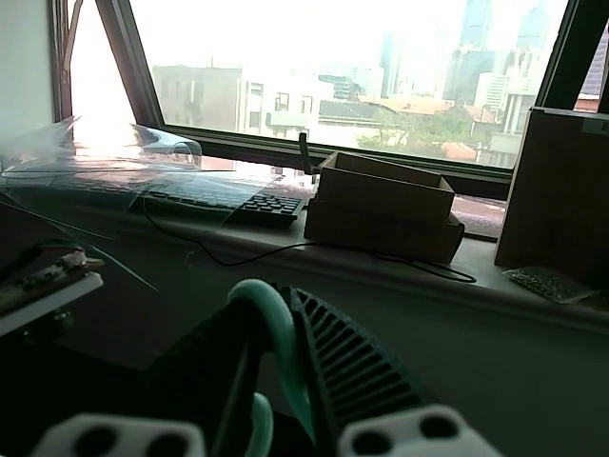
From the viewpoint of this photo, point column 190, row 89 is forty-four inches away.
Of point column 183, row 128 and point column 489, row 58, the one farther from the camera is point column 183, row 128.
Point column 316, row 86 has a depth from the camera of forty inches.
